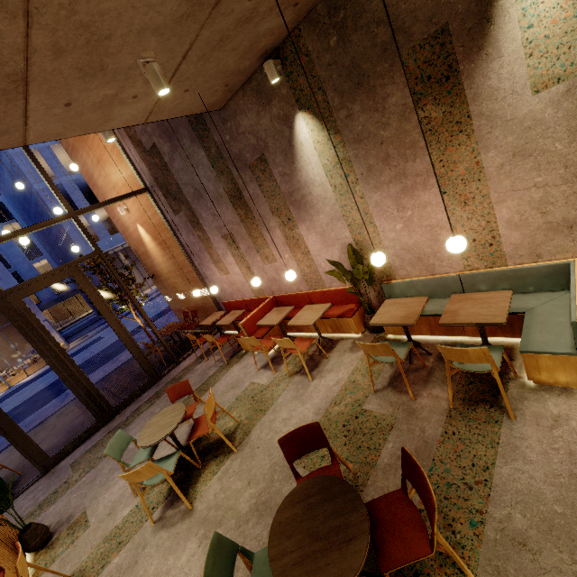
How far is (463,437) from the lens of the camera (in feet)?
9.45

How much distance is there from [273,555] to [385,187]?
4181 mm

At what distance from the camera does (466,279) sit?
13.2ft

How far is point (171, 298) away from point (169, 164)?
19.6ft

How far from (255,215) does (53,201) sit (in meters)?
29.0

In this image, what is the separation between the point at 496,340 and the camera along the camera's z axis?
3.78 m

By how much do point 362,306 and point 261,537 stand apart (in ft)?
12.3

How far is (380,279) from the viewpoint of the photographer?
500 centimetres

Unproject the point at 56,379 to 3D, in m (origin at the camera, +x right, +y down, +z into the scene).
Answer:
(-12.65, 4.94, 15.72)

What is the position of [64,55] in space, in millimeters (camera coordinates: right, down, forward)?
(-1831, -1904, 2357)

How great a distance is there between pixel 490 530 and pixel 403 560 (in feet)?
2.74

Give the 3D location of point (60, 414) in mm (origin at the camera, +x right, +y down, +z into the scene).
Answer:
(-7120, 3934, 9023)

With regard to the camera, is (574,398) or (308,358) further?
(308,358)

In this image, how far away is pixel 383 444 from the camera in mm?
3203

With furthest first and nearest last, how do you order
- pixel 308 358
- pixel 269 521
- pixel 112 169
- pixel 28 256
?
pixel 28 256 > pixel 112 169 > pixel 308 358 > pixel 269 521

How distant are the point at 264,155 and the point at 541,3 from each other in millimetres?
3685

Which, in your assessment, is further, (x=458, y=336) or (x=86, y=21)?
(x=458, y=336)

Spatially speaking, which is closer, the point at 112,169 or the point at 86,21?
the point at 86,21

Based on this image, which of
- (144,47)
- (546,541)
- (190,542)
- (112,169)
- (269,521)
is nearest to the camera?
(546,541)

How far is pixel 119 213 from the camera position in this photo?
10172mm

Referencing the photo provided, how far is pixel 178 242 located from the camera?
8531mm

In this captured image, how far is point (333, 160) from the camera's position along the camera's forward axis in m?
4.37

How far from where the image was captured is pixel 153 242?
9758 mm
